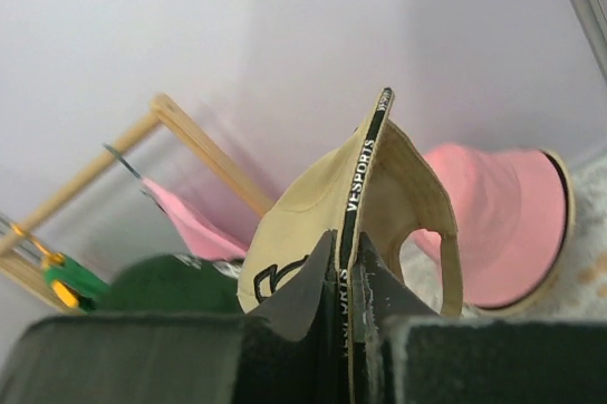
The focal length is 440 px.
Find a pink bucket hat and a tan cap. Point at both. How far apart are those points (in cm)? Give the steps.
Pink bucket hat: at (511, 198), depth ≈ 60.9 cm
Tan cap: at (400, 204), depth ≈ 19.0 cm
Difference in the image plane ≈ 20.7 cm
Depth difference = 60.9 − 19.0 = 41.9 cm
Distance = √(difference in the image plane² + depth difference²) = √(20.7² + 41.9²) = 46.7 cm
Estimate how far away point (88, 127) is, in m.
0.838
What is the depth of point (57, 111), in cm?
82.1
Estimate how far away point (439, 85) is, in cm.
79.2
